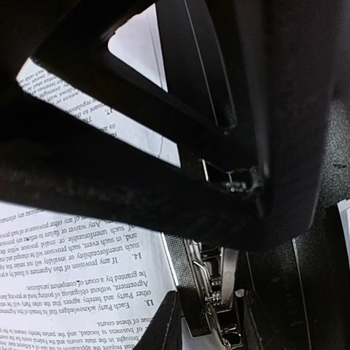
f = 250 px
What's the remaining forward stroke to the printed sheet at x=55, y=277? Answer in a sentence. Ignoring sideways offset, the printed sheet at x=55, y=277 is ahead of the fingertips along the approach axis by 0.6 cm.
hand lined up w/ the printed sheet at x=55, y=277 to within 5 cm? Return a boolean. False
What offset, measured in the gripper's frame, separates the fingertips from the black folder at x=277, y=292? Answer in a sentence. Measured from the fingertips in the gripper frame, the black folder at x=277, y=292 lies 2.8 cm to the right, 0.0 cm up and 0.3 cm forward.
